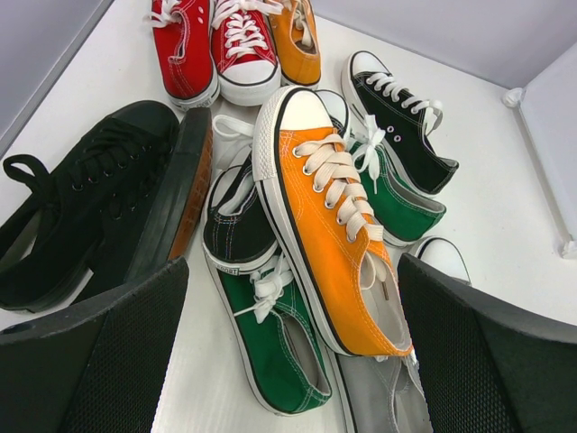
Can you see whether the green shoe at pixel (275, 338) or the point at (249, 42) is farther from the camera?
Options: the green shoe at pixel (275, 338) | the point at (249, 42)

the point at (249, 42)

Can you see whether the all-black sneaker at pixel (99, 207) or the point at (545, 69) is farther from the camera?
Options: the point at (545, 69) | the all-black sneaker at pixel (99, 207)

the point at (545, 69)

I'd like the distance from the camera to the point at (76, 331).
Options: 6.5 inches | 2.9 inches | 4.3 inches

2.9 inches

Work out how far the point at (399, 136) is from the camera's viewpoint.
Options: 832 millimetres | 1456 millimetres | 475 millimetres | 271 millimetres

475 millimetres

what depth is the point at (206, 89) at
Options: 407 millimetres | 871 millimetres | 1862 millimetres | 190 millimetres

407 millimetres

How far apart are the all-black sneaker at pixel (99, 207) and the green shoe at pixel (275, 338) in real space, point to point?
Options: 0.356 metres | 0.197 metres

0.197 metres

